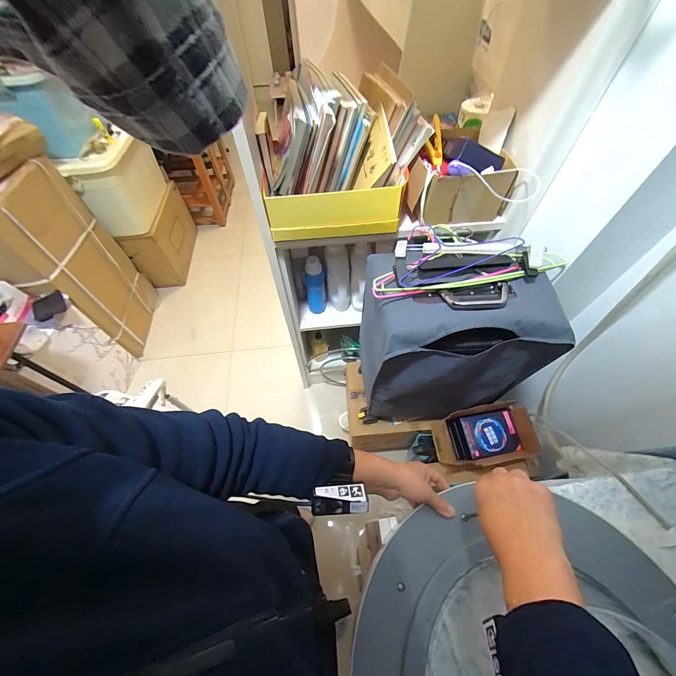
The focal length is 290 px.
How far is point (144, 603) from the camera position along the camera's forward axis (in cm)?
16.8

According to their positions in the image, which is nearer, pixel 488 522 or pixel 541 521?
pixel 541 521

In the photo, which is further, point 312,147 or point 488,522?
point 312,147

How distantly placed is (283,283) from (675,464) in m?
0.928

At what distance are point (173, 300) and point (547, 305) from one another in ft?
6.048

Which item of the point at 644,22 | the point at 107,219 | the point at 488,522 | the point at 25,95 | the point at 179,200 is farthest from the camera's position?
the point at 179,200

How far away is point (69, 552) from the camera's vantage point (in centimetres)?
16.0

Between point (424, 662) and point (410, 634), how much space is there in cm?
2.7

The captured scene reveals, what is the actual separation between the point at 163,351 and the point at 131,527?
1.594 metres

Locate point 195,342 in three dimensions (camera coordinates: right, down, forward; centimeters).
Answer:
(-78.5, 2.7, 161.7)

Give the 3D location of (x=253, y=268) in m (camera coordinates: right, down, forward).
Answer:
(-0.551, -0.452, 1.916)

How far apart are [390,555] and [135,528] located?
1.201 ft

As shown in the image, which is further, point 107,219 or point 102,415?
point 107,219

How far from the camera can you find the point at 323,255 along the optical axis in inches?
38.85

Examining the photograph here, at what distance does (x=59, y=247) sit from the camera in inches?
42.21

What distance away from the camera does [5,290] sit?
3.293ft

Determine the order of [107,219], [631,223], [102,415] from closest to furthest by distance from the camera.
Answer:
[102,415] → [631,223] → [107,219]

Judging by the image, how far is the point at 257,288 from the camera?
1840 mm

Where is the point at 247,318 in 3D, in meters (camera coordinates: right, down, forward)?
(-0.541, -0.115, 1.744)

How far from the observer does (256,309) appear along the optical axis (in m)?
1.760

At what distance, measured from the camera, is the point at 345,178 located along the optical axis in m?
0.708

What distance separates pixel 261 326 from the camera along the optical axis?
1695 millimetres

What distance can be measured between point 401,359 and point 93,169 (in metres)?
1.433
